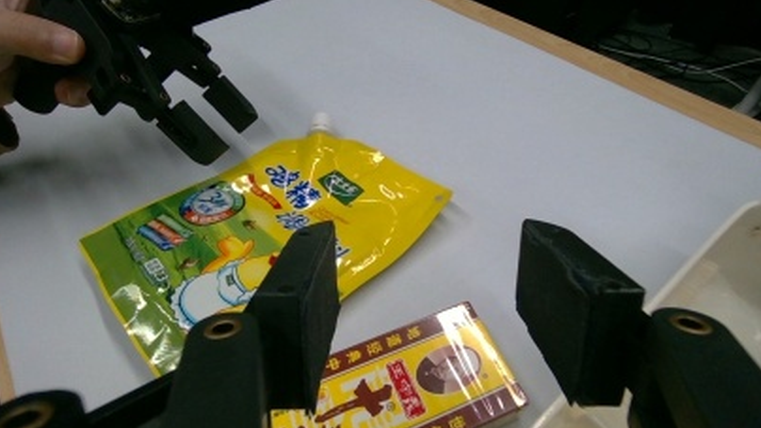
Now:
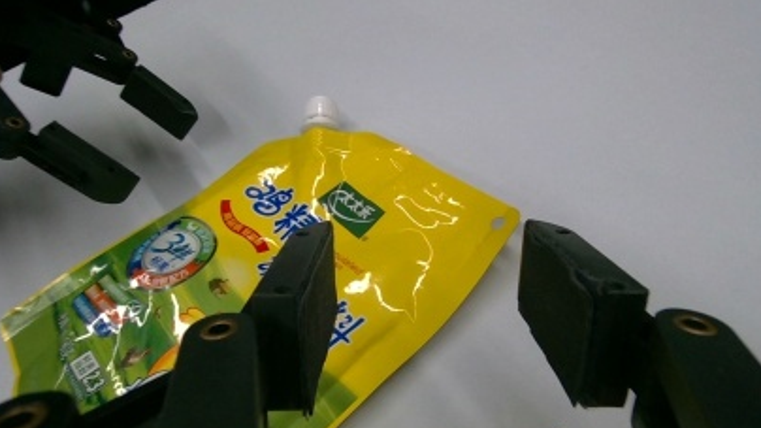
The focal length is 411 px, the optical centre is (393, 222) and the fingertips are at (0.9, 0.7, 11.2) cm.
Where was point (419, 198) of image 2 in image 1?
[387, 183]
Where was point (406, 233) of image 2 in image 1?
[378, 204]
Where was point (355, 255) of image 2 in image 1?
[343, 214]
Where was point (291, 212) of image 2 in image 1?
[298, 185]
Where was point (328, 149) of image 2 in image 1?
[326, 148]
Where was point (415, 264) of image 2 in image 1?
[383, 222]
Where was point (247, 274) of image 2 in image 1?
[269, 220]
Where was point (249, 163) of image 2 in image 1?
[267, 152]
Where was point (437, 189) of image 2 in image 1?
[400, 178]
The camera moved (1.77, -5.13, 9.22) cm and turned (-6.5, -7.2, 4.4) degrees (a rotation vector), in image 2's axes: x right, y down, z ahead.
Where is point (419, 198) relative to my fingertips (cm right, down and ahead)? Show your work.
In image 1: (387, 183)
Lens distortion: small
Corrected for the turn = (387, 183) rotated by (6.5, 7.2, -4.4) degrees = (434, 133)
Shift in y = 133 - 198 = -65 px
Pixels from centre = 133 - 222 = -89 px
Depth = (focal length × move down - pixels from centre × move ahead) / shift = (411 × (-5.13) - (-89) × 9.22) / (-65) = (-2108.43 - (-820.58)) / (-65) = -1287.85 / (-65) = 19.8 cm
Right of the camera = (x - centre x) × depth / focal length = (419 - 393) × 19.8 / 411 = 1.3 cm
Down from the camera = (y - centre y) × depth / focal length = (198 - 222) × 19.8 / 411 = -1.2 cm
From the fingertips = (right, down, depth) - fingertips = (1.3, -1.2, 19.8) - (0.9, 0.7, 11.2) = (0.4, -1.9, 8.6) cm
If I closed now, would that point be between the fingertips? no
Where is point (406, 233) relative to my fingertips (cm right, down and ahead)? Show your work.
In image 1: (378, 204)
Lens distortion: small
Corrected for the turn = (378, 204) rotated by (6.5, 7.2, -4.4) degrees = (427, 156)
Shift in y = 156 - 233 = -77 px
Pixels from centre = 156 - 222 = -66 px
Depth = (focal length × move down - pixels from centre × move ahead) / shift = (411 × (-5.13) - (-66) × 9.22) / (-77) = (-2108.43 - (-608.52)) / (-77) = -1499.91 / (-77) = 19.5 cm
Right of the camera = (x - centre x) × depth / focal length = (406 - 393) × 19.5 / 411 = 0.6 cm
Down from the camera = (y - centre y) × depth / focal length = (233 - 222) × 19.5 / 411 = 0.5 cm
From the fingertips = (right, down, depth) - fingertips = (0.6, 0.5, 19.5) - (0.9, 0.7, 11.2) = (-0.3, -0.2, 8.3) cm
If I closed now, would that point be between the fingertips? no
